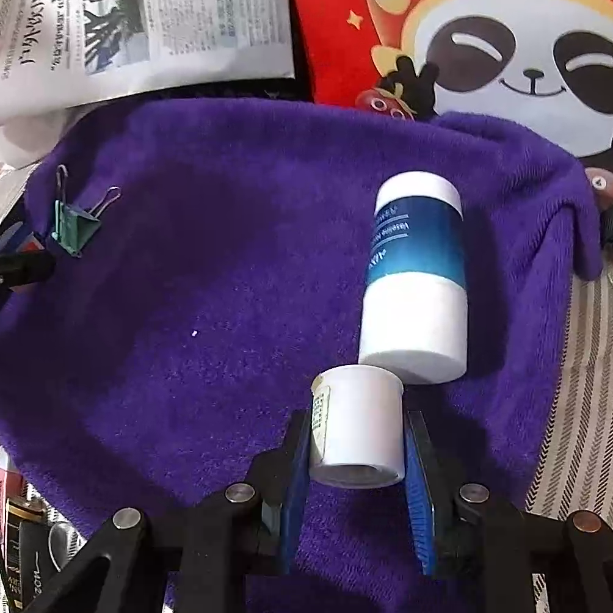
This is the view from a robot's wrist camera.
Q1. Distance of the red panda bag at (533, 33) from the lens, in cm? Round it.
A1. Estimated at 10cm.

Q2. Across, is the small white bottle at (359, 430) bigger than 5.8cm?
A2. No

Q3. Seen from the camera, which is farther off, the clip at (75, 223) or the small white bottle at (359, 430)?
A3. Farther: the clip

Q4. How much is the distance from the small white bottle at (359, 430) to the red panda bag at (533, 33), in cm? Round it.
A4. approx 16cm

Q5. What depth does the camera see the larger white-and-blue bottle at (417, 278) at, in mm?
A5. I'd say 113mm.

